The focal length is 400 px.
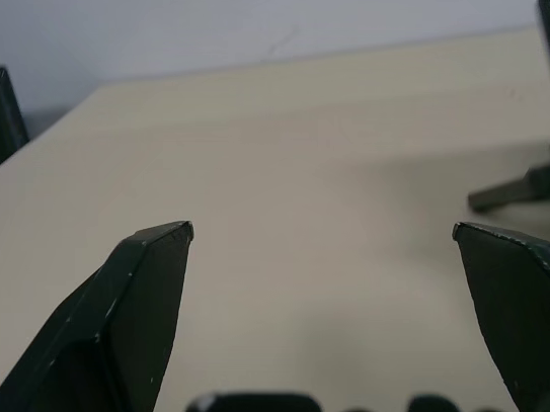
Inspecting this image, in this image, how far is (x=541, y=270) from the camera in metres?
0.069

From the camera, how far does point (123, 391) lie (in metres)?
0.066

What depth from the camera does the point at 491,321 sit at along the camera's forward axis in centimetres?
8.5

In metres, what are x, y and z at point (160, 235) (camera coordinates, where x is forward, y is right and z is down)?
(0.083, -0.023, 0.006)

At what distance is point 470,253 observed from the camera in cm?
9.6

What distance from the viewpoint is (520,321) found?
0.246 feet

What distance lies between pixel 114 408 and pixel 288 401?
0.101 feet

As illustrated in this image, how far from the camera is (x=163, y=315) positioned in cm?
8.2

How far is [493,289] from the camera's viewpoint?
3.33 inches

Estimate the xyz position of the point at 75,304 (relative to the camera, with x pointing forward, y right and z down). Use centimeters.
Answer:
(6.5, -3.2, 1.6)

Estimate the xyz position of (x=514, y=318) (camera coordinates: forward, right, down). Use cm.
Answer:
(7.7, 4.7, 2.2)

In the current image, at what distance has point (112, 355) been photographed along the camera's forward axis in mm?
63

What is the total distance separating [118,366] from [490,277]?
76 mm

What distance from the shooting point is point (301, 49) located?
0.577 m
